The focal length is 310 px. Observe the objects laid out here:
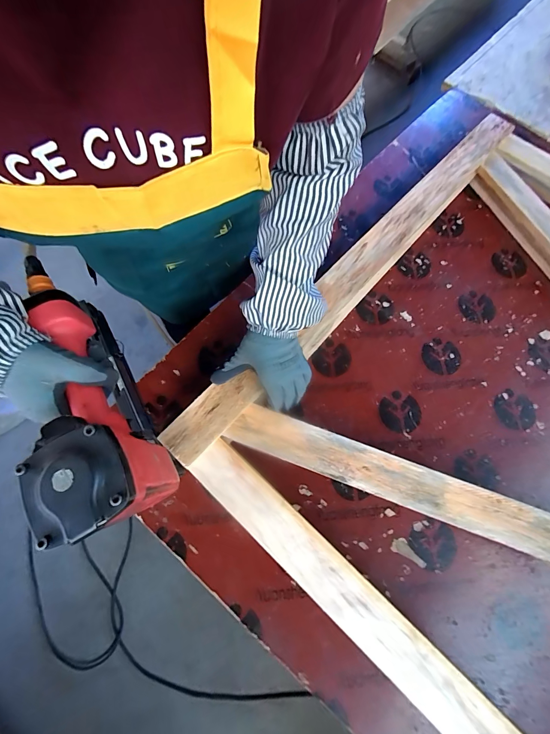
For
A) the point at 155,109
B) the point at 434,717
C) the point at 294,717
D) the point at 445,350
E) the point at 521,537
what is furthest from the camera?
the point at 294,717

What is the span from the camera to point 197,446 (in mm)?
433

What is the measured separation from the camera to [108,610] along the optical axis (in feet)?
3.239

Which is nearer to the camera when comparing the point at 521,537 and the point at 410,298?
the point at 521,537

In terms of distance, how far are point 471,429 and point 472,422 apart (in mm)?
12

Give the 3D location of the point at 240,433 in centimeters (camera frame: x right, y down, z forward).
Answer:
(-5.1, 9.7, 45.5)

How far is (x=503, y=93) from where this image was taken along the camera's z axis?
855mm

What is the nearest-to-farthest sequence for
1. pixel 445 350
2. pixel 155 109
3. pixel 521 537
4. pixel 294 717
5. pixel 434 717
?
pixel 155 109, pixel 434 717, pixel 521 537, pixel 445 350, pixel 294 717

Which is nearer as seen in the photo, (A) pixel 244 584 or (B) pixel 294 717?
(A) pixel 244 584

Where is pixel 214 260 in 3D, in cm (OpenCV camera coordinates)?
(-12.2, -21.5, 62.9)

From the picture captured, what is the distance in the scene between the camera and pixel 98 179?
0.671 ft

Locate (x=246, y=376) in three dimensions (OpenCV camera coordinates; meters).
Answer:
(-0.044, 0.014, 0.470)

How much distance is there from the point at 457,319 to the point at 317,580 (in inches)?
19.62

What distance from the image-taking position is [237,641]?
103.0 cm

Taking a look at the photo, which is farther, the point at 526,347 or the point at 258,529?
the point at 526,347

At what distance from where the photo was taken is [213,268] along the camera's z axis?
0.649 m

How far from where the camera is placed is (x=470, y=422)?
515mm

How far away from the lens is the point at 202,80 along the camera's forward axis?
0.568 feet

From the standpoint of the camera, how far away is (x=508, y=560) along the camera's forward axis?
17.66 inches

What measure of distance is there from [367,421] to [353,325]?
0.177 metres

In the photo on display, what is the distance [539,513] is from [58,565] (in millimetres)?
1328

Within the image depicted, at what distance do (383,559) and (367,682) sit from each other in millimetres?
141

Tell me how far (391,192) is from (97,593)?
4.691 ft
